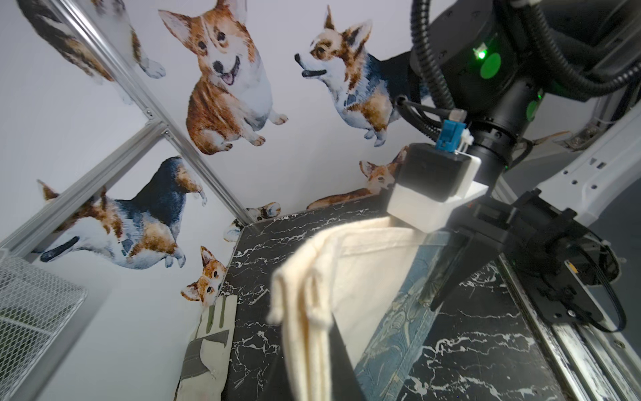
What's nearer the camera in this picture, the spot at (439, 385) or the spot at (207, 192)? The spot at (439, 385) is closer.
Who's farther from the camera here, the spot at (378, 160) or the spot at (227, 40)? The spot at (378, 160) lies farther out.
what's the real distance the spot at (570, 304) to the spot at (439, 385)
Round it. Straight line: 0.24 m.
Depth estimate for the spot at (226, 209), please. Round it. Roughly 0.83 m.
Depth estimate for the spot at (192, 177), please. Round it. Its depth is about 0.72 m.
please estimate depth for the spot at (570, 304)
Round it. I'd estimate 0.35 m.
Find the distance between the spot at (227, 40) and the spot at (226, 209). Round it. About 0.51 m apart.
